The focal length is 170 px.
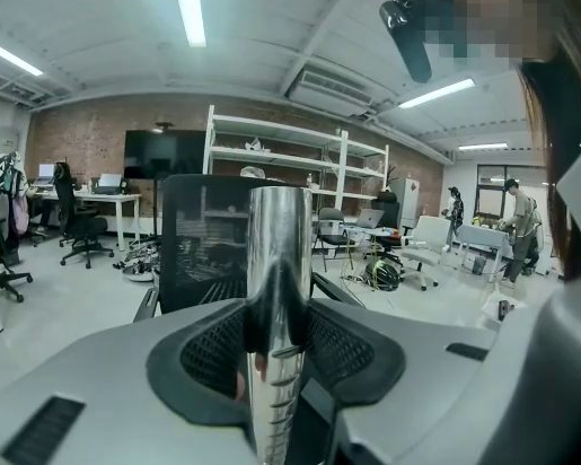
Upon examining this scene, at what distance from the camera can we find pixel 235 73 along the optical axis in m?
2.186

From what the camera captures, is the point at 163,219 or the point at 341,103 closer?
the point at 163,219

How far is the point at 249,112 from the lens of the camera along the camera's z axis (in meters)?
2.613

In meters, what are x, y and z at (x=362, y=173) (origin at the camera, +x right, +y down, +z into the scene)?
(1.348, -1.073, 2.962)

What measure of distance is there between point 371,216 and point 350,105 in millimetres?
2328

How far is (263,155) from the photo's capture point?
228.1 centimetres

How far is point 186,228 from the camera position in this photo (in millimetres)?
457

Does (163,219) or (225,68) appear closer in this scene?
(163,219)

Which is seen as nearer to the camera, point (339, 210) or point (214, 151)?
point (214, 151)

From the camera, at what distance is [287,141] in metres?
2.929

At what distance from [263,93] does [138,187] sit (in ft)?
9.205

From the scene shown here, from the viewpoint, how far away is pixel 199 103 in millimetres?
2274

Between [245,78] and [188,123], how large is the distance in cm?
132.8

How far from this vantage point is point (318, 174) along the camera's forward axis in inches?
129.35

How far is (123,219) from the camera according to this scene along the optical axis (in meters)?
2.210

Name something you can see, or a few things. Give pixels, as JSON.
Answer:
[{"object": "tube", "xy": [276, 270]}]

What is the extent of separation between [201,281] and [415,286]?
257.6 centimetres

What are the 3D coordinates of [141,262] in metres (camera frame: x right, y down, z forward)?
(-1.594, 0.359, 1.467)
